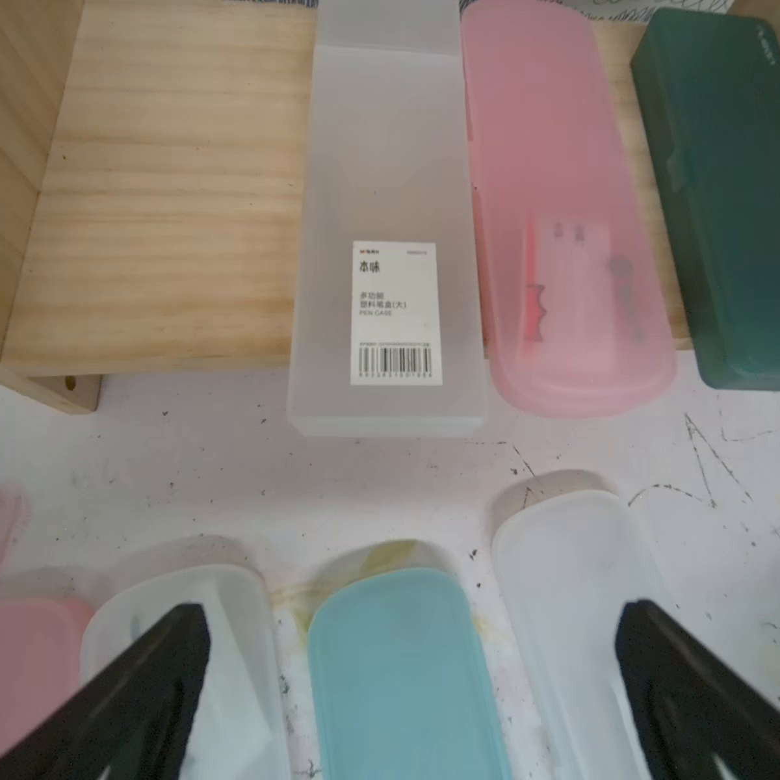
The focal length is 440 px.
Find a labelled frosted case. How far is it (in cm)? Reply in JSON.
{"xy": [389, 372], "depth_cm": 15.3}
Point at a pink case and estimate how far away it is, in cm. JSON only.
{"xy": [574, 318], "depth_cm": 17.5}
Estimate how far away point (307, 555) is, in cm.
21.6
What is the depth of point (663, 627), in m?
0.084
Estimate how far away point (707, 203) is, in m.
0.197
